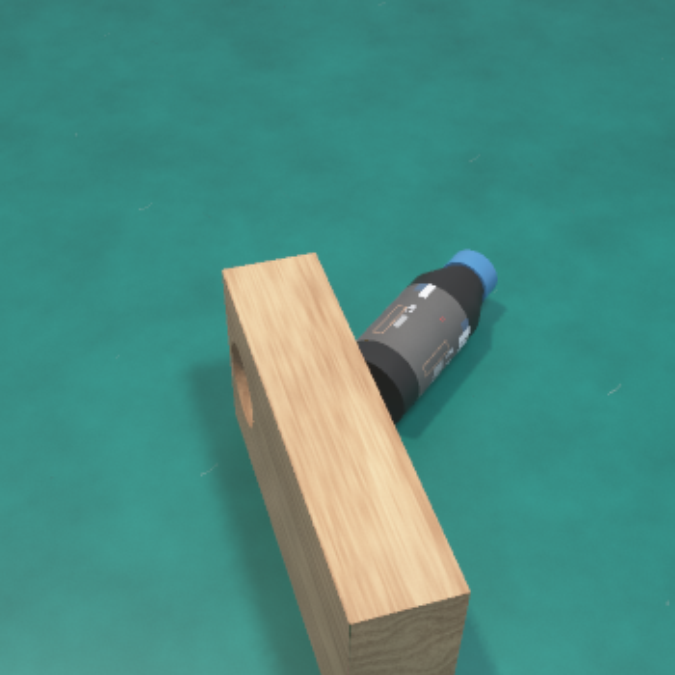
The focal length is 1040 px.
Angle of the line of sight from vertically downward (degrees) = 46
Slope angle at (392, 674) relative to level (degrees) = 90
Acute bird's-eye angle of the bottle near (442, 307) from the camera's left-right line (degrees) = 56
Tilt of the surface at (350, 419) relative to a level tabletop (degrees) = 0
